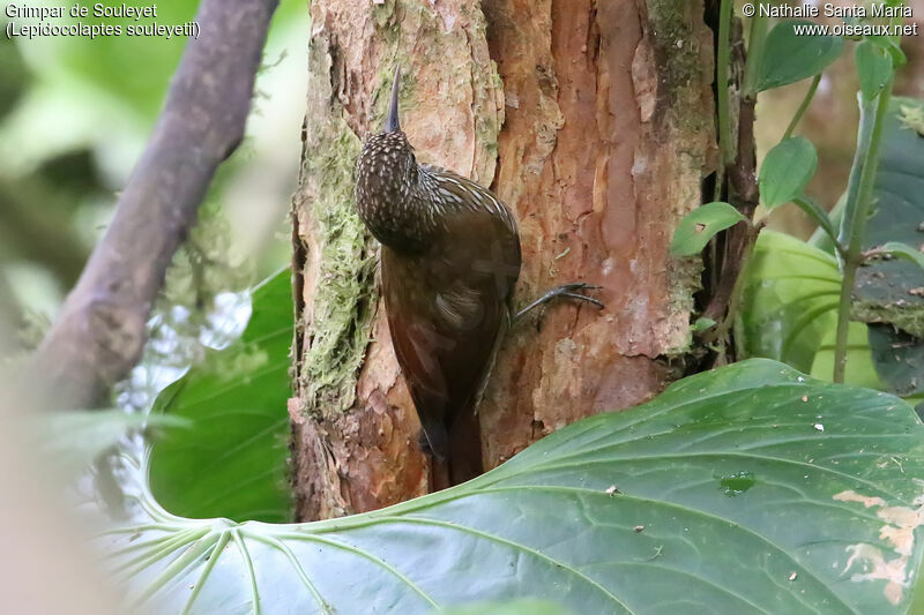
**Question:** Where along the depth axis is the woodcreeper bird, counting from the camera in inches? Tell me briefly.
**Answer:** Around 21.3 inches.

